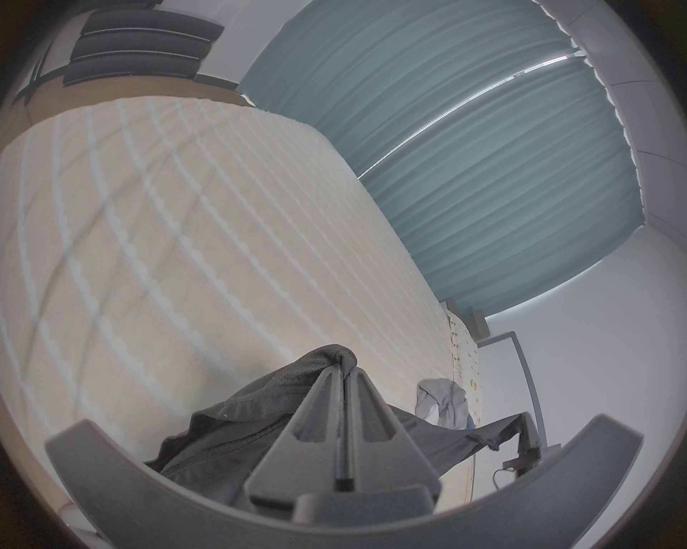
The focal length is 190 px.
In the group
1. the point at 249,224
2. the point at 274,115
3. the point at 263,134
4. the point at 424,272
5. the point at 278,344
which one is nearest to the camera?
the point at 278,344

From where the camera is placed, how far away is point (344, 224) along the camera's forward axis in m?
0.62

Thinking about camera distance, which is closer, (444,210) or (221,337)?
(221,337)

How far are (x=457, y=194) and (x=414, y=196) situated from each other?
321 millimetres

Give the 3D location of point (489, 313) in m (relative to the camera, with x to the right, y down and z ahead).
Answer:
(1.415, 0.383, 1.476)

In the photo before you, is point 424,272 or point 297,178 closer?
point 297,178

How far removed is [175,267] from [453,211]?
5.062 ft

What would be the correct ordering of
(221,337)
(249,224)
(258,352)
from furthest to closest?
(249,224), (258,352), (221,337)

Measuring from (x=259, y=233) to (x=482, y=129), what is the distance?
152.8cm

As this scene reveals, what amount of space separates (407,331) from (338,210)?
1.650ft

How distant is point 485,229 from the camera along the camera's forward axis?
1183mm

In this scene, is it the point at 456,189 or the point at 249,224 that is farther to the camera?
the point at 456,189

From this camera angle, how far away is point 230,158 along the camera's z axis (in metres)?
0.34

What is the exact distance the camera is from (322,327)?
35.3 cm

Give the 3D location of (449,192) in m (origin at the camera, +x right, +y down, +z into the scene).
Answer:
(0.778, -0.596, 1.171)

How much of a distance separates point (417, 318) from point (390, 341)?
0.31 meters

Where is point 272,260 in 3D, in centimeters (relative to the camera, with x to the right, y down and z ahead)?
(-13.2, -2.7, 33.0)

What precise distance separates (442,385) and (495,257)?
127.9cm

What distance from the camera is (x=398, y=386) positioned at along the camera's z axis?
45.3cm

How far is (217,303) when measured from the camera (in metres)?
0.23

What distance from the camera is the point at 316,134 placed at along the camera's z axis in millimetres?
886

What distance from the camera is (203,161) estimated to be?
0.922 ft

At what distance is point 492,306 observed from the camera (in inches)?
56.97
